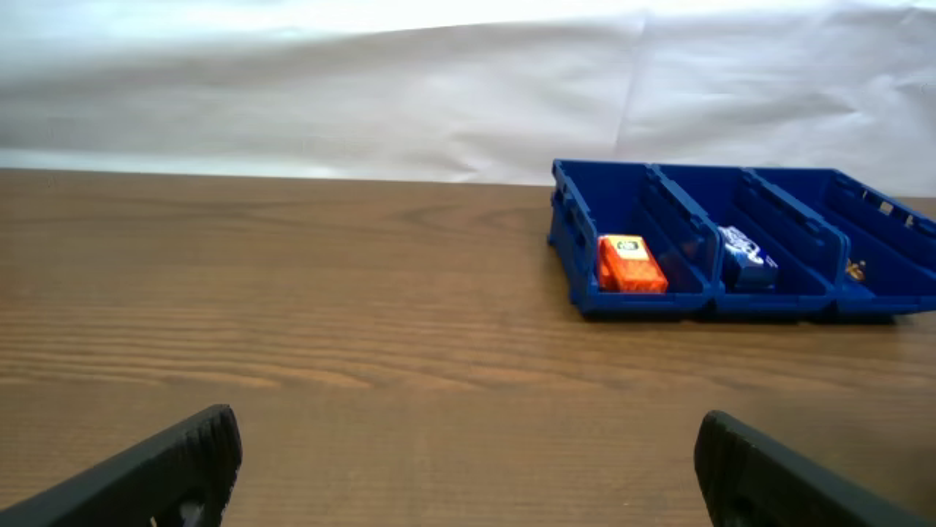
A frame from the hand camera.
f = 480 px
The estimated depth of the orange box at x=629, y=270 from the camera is 37 centimeters.
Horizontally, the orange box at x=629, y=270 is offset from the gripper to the right.
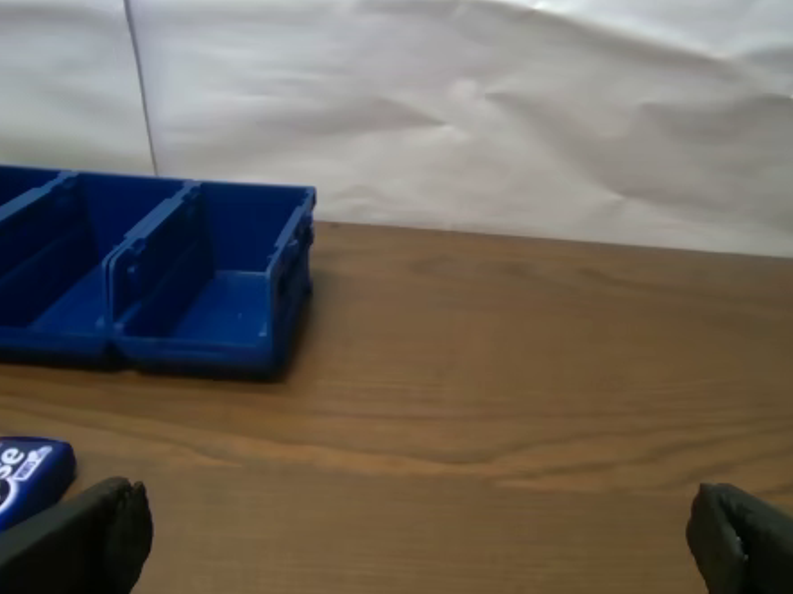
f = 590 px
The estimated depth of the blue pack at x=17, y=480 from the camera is 27 centimeters.
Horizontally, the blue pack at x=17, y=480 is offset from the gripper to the left.
